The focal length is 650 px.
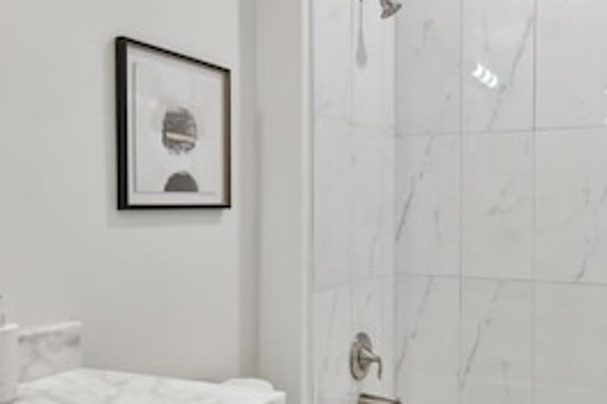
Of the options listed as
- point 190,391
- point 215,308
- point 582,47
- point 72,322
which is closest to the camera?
point 190,391

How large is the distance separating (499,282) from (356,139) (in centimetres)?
83

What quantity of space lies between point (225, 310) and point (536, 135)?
140cm

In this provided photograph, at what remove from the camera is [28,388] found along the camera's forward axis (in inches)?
51.7

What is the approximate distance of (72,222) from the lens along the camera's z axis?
1506 millimetres

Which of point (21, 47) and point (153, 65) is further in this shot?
point (153, 65)

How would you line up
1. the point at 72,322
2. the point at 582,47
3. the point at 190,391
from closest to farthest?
1. the point at 190,391
2. the point at 72,322
3. the point at 582,47

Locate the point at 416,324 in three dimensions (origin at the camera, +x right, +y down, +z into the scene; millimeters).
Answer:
(499, 529, 2762)

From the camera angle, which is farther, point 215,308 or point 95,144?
point 215,308

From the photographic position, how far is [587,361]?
7.90 ft

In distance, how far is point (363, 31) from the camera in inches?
99.2

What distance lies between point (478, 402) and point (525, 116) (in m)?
1.19

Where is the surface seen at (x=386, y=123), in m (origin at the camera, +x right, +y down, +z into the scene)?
(0.36, -0.33, 2.72)

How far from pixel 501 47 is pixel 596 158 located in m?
0.59

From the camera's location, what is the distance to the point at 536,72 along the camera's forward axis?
2513 millimetres

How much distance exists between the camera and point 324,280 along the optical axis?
2.20 metres

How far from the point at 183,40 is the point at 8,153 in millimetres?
650

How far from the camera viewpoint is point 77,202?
4.99 ft

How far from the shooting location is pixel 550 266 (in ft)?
8.14

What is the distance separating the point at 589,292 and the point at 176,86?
170 cm

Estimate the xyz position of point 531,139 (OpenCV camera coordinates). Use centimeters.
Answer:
(92, -25, 252)

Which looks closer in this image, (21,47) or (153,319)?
(21,47)

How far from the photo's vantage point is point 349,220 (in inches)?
94.2
